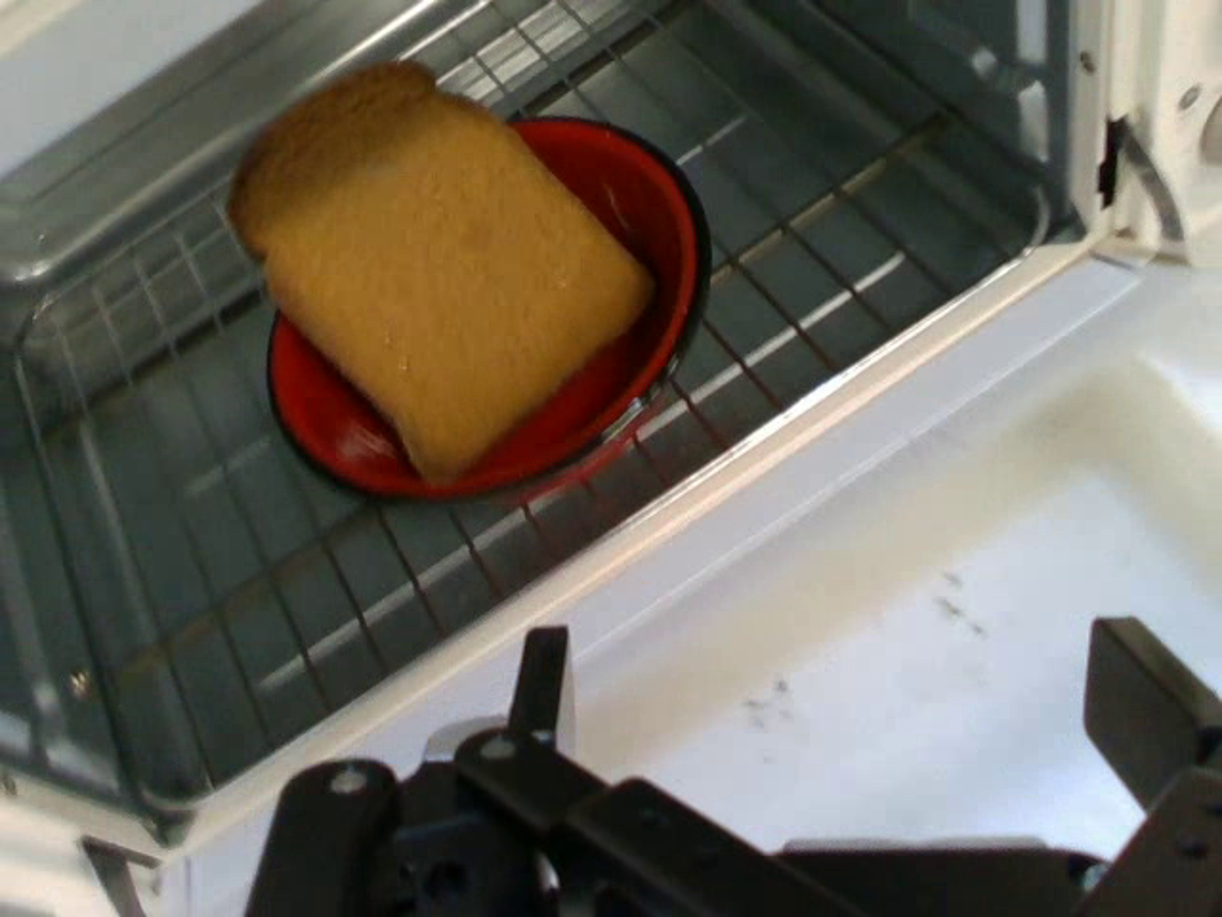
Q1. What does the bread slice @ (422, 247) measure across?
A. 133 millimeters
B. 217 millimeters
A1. A.

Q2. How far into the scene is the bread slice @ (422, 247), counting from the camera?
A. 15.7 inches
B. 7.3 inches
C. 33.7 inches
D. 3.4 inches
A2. A.

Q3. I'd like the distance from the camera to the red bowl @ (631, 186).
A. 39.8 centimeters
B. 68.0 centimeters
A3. A.

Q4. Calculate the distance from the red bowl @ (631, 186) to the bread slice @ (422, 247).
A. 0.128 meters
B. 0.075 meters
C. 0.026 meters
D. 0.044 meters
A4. B.

